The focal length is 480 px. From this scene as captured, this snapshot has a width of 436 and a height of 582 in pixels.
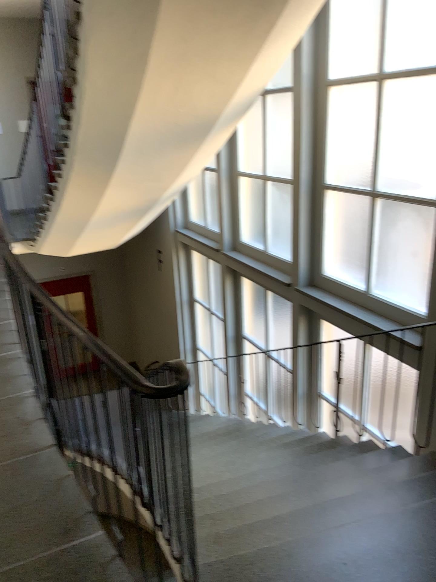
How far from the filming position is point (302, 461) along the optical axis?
329 cm

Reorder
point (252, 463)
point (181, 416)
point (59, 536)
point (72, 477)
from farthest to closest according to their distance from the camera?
point (252, 463) → point (72, 477) → point (59, 536) → point (181, 416)

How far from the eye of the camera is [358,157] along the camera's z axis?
3.92 meters

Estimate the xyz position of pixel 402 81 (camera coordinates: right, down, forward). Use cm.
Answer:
(131, -143, 342)

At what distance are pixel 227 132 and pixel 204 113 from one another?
538 millimetres

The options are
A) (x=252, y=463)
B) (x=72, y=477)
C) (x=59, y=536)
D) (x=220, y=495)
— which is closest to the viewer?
(x=59, y=536)

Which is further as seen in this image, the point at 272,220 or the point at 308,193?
the point at 272,220

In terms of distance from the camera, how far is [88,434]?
88.3 inches

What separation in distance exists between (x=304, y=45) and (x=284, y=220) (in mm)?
1500

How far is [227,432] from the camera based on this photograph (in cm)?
471

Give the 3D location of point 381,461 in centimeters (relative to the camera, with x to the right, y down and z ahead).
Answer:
(99, 106, 290)

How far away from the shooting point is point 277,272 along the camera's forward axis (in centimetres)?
490

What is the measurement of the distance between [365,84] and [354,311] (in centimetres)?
181

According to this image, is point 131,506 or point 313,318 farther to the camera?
point 313,318

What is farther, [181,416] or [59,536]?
[59,536]

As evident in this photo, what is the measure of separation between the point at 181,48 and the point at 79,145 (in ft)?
5.11

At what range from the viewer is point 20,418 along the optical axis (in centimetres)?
280

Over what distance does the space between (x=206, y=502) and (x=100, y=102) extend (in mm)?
2893

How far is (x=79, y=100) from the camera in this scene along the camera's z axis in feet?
12.4

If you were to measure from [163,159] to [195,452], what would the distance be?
2726 mm

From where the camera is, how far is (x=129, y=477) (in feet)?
6.60

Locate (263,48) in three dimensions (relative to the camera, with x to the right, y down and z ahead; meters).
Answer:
(0.32, -1.63, 3.34)

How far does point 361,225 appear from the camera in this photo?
4.05 meters
